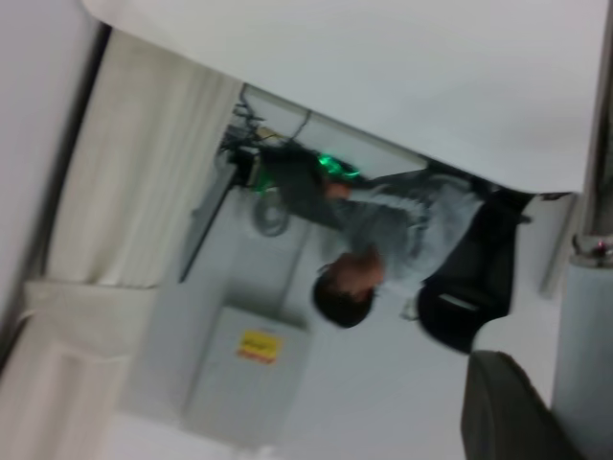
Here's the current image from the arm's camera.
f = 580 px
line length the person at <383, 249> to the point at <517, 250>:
2.1 feet.
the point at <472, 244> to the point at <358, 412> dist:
5.5 feet.
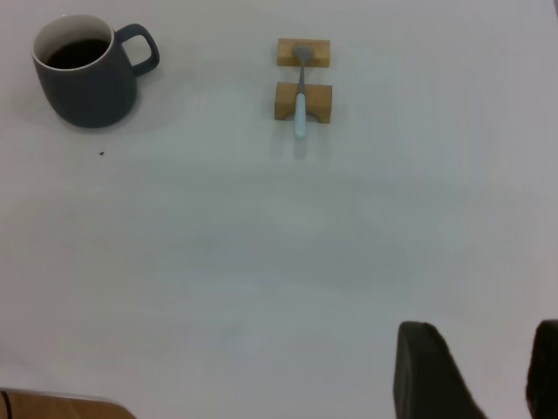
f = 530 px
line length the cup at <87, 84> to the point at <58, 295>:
0.7 feet.
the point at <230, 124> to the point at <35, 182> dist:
0.7 feet.
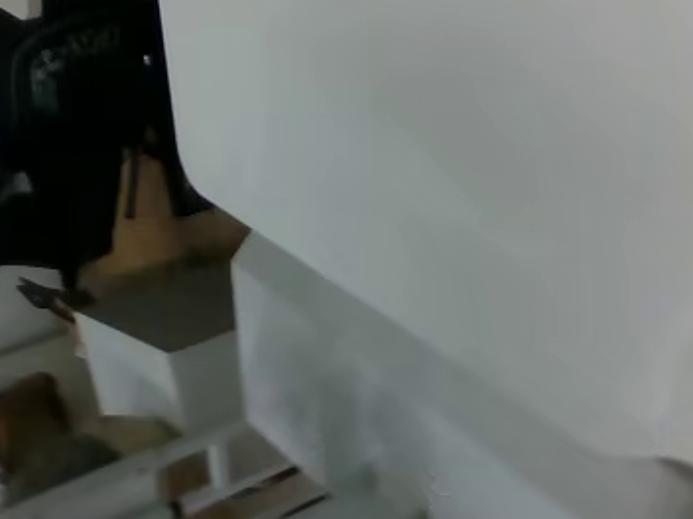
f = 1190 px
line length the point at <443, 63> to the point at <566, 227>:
0.3 feet.
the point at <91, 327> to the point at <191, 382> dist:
1.2 feet.
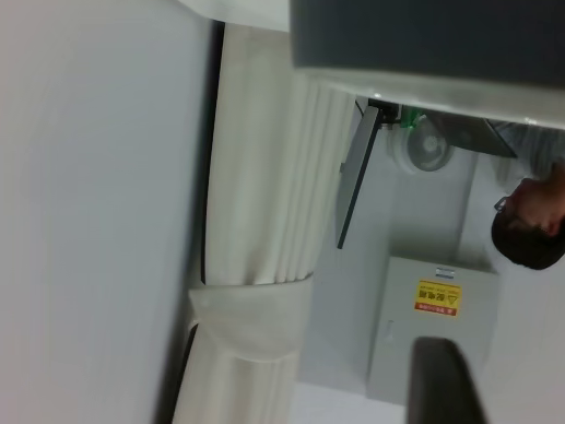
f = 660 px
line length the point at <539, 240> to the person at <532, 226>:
0.2 feet.
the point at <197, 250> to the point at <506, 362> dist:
10.2 feet.
